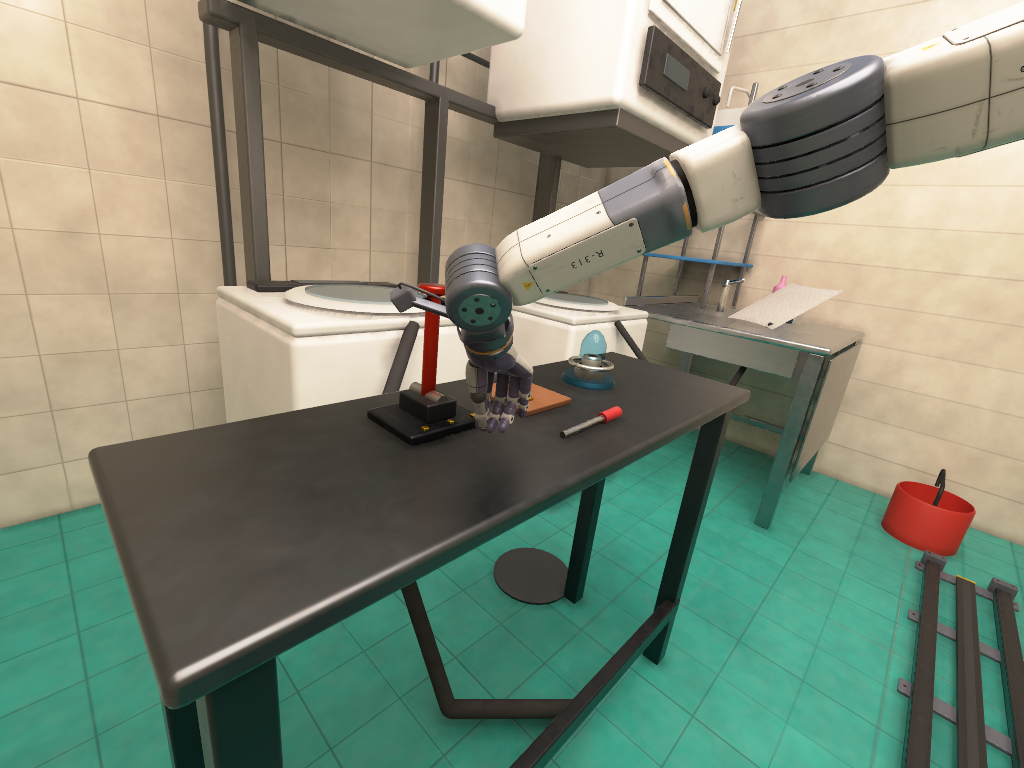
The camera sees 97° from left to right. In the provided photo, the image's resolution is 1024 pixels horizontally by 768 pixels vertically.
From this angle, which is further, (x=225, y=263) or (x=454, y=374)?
(x=225, y=263)

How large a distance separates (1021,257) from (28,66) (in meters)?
3.788

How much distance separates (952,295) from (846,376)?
593 mm

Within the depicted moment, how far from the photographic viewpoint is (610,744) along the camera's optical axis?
1.102 metres

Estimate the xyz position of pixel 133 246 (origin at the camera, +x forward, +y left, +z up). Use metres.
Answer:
(1.599, 1.331, 0.484)

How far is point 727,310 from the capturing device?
275.6 centimetres

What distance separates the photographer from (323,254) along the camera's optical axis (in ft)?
6.817

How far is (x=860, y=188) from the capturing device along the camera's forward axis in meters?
0.351

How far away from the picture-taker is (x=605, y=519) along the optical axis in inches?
79.29

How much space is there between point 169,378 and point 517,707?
1724 mm

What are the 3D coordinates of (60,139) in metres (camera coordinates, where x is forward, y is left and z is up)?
(1.405, 1.395, 0.756)

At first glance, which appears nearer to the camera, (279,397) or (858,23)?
(279,397)

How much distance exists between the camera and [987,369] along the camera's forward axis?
217.5 centimetres

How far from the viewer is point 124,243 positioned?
158.0 cm

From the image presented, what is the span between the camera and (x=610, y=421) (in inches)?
31.46

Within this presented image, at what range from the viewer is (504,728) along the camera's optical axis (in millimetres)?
1111

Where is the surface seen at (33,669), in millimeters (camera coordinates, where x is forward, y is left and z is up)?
(1123, 1182, -705)

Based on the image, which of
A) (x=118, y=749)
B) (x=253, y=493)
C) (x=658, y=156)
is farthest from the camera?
(x=658, y=156)

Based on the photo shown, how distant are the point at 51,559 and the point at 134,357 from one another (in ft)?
2.313

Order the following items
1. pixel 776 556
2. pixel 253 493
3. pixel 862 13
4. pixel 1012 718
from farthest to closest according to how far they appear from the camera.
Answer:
pixel 862 13, pixel 776 556, pixel 1012 718, pixel 253 493

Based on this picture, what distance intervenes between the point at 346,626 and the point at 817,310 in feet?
9.239

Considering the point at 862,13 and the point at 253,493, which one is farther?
the point at 862,13

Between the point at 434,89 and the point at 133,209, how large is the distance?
3.785ft
